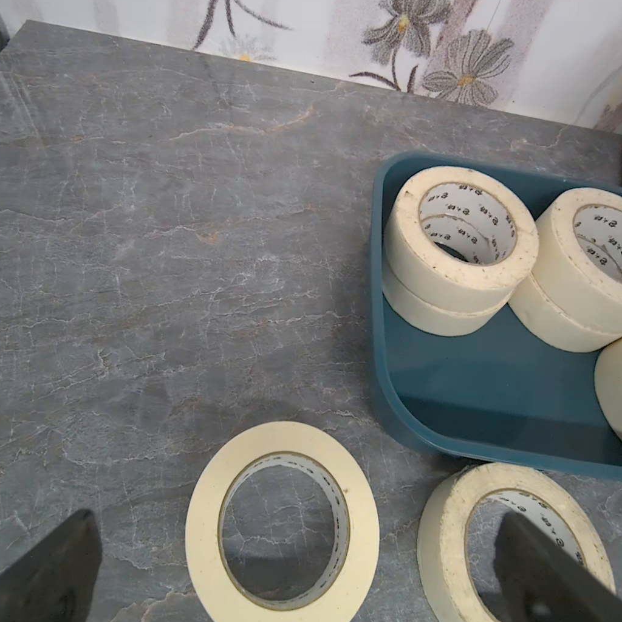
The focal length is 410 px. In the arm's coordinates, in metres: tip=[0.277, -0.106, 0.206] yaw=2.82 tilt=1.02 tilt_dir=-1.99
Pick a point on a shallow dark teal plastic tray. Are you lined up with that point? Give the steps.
Shallow dark teal plastic tray: at (488, 398)
Spot straight below the gripper: (242, 554)
Gap right in the picture ≈ 0.194 m
Gap up in the picture ≈ 0.105 m
Picture right, in the arm's axes = (cos(yaw), sin(yaw)) = (cos(2.82), sin(2.82)) = (-0.949, 0.316)
Picture up, in the arm's axes = (-sin(yaw), cos(yaw)) = (-0.316, -0.949)
Move = gap right × picture right + gap up × picture up = 0.194 × (-0.949, 0.316) + 0.105 × (-0.316, -0.949) = (-0.217, -0.038) m
Goal = tip + move = (0.277, -0.106) + (-0.217, -0.038) = (0.060, -0.144) m
Length of the move = √((-0.217)² + (-0.038)²) = 0.220 m
Lined up (within 0.02 m)? 0.220 ≥ 0.02, so no
